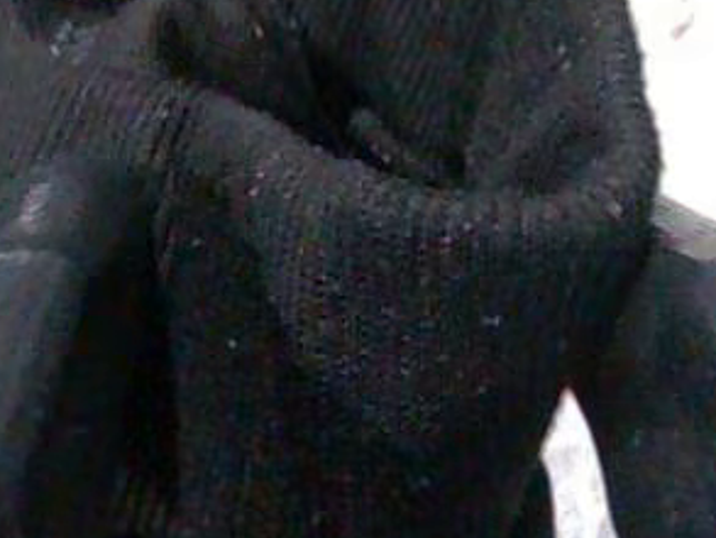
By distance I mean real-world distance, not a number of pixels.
- Measure the straight-line distance from the point at (x=460, y=456) to the point at (x=333, y=429).
- roughly 1.1 cm
- Under 20 cm from the camera, the point at (x=475, y=512)?
- yes
- Distance of the point at (x=145, y=341) from camera < 6 cm?
- no
- Find the depth of the point at (x=108, y=272).
- roughly 8.1 cm
- Estimate the distance between the camera and the point at (x=42, y=91).
- roughly 9.7 cm
- I'd like the distance from the camera to the point at (x=460, y=456).
- roughly 8.6 cm
- distance the point at (x=475, y=512) and the point at (x=108, y=272)
- roughly 3.9 cm
- From this vantage point, how far off is the point at (x=164, y=118)?
- roughly 9.2 cm
